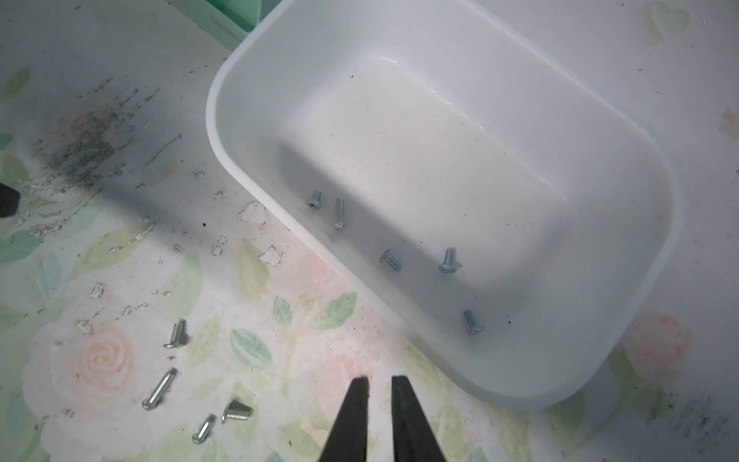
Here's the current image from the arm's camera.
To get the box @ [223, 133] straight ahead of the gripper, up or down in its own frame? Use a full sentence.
To aim directly at the box @ [223, 133], the end effector must shift, in its own frame, up.

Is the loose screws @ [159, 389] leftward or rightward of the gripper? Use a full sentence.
Aligning the TCP with the loose screws @ [159, 389] requires a shift to the left.

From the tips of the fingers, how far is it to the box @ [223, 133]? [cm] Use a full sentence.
Measured at the fingertips, my distance to the box @ [223, 133] is 14.3 centimeters.

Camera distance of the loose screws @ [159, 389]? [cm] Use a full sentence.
In this image, the depth of the loose screws @ [159, 389] is roughly 18.1 centimeters.

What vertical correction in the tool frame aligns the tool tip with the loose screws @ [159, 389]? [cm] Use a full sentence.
The up/down move of the end effector in its own frame that lines it up with the loose screws @ [159, 389] is 8.1 centimeters down.

